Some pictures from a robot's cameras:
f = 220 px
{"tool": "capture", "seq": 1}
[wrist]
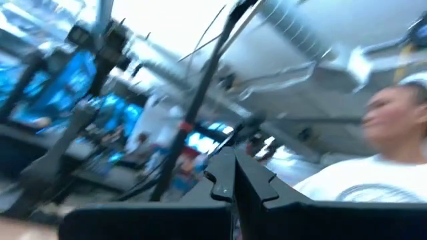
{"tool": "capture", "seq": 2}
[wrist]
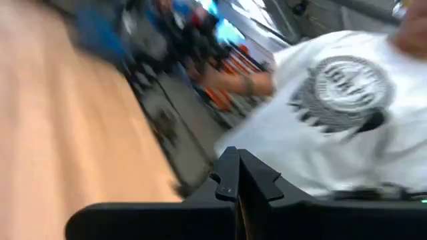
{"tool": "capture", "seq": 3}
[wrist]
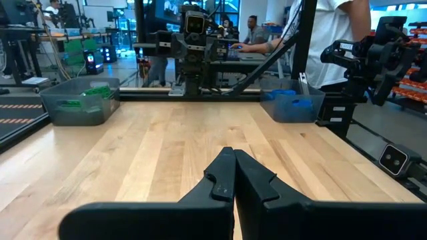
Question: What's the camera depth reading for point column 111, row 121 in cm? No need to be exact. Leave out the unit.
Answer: 57

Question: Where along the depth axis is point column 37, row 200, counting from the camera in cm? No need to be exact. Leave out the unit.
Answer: 31

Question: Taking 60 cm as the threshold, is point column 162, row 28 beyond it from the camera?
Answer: Yes

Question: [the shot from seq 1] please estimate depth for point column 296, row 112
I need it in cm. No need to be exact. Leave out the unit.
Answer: 437

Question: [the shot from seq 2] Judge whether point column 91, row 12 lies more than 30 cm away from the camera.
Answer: Yes

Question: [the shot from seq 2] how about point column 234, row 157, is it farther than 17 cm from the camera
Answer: No

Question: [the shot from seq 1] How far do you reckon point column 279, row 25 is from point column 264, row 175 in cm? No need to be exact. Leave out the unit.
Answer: 230

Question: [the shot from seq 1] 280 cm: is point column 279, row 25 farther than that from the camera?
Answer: No

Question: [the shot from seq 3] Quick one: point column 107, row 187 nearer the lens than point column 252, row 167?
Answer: No

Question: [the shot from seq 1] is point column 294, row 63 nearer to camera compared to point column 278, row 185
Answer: No

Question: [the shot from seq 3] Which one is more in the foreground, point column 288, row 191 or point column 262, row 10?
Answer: point column 288, row 191

